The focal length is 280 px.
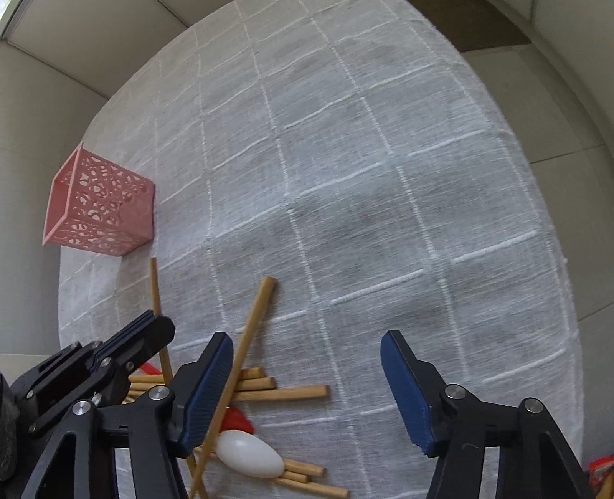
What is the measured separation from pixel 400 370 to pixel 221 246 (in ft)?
0.516

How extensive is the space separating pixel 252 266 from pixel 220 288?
0.031 m

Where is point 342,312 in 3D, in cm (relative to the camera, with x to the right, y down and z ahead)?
(2.0, 3.1, 16.1)

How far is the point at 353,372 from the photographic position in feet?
0.503

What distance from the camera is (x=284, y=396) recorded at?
162 mm

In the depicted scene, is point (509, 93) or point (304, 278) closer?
point (304, 278)

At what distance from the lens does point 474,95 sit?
0.148 meters

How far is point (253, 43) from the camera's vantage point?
0.238 m

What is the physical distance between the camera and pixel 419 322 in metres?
0.143

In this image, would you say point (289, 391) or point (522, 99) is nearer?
point (289, 391)

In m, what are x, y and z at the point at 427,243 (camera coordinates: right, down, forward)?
(0.065, -0.009, 0.146)

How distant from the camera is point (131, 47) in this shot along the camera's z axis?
0.541 meters

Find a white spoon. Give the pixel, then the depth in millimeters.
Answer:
(250,452), 153 millimeters

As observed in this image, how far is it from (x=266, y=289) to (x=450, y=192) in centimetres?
12.5

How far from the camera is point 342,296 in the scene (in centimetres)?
16.2

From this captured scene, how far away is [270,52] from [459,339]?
0.285m

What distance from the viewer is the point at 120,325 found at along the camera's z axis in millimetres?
241

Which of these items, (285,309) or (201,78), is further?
(201,78)
